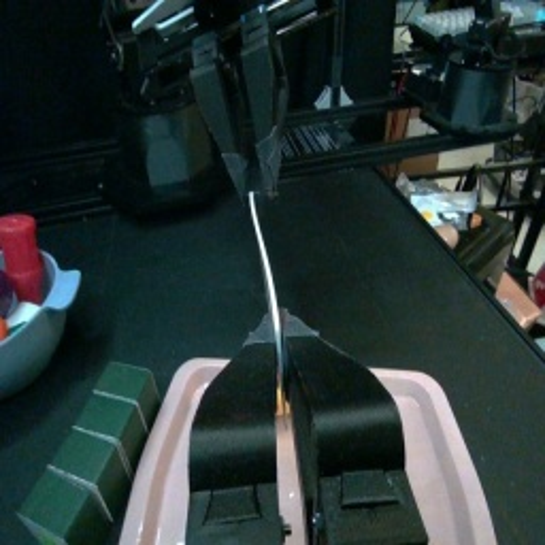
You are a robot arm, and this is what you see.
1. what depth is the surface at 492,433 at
It's 24.8 cm away.
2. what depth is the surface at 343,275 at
It's 36.4 cm away.
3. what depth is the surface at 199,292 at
It's 35.5 cm away.
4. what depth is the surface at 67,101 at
It's 54.6 cm away.
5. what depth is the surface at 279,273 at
It's 37.1 cm away.
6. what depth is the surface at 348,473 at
It's 7.1 cm away.
